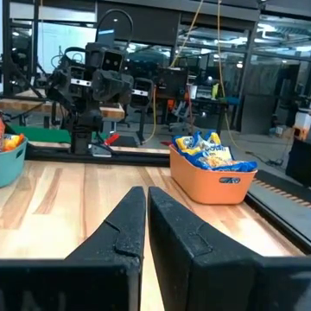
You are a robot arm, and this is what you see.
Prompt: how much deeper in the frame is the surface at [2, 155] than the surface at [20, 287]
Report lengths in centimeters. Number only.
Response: 47.7

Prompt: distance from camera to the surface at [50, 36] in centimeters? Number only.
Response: 447.1

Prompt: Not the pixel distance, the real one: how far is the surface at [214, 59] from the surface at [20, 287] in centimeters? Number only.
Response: 551.7

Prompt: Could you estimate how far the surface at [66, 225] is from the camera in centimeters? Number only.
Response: 44.0

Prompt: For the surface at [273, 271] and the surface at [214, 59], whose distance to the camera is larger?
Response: surface at [214, 59]

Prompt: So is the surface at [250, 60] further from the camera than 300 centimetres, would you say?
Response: Yes.

